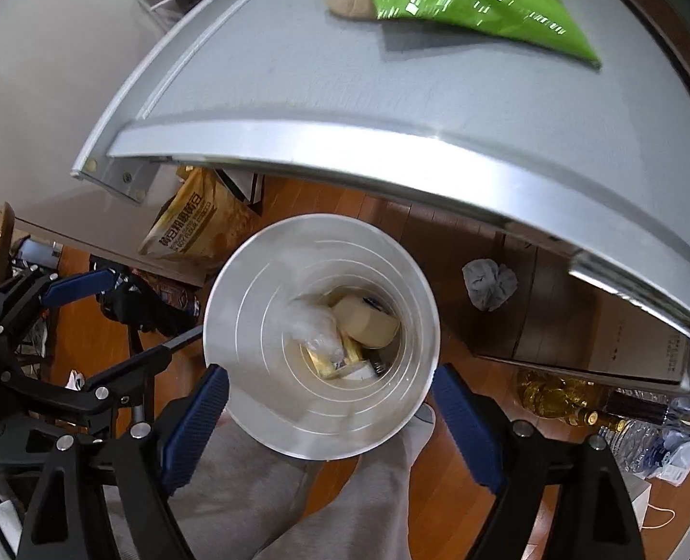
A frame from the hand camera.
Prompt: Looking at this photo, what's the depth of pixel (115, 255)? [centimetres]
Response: 55

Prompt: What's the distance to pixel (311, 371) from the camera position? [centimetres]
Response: 47

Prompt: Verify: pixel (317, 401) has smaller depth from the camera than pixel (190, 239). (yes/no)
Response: yes

